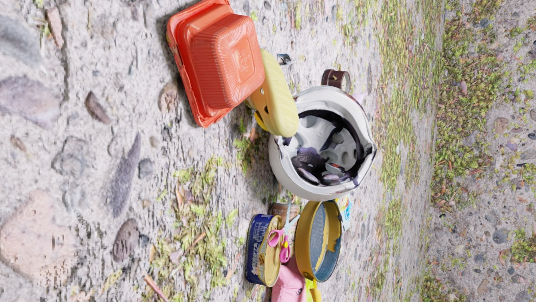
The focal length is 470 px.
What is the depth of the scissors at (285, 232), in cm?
96.5
